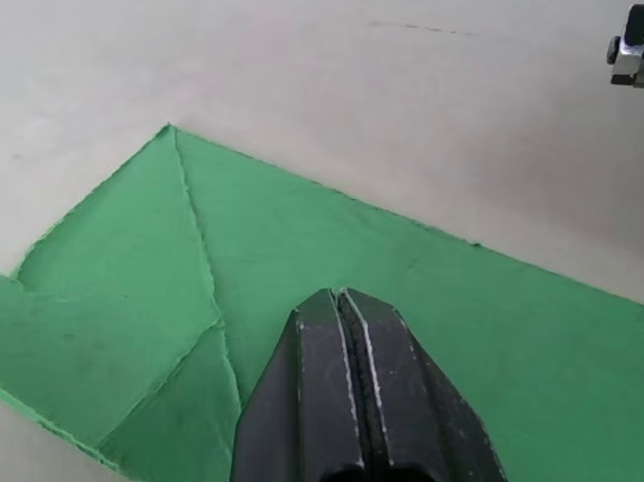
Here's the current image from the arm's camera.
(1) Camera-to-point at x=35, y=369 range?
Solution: Around 3.6 in
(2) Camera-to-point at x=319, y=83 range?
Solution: Around 6.1 in
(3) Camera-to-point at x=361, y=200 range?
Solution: Around 5.0 in
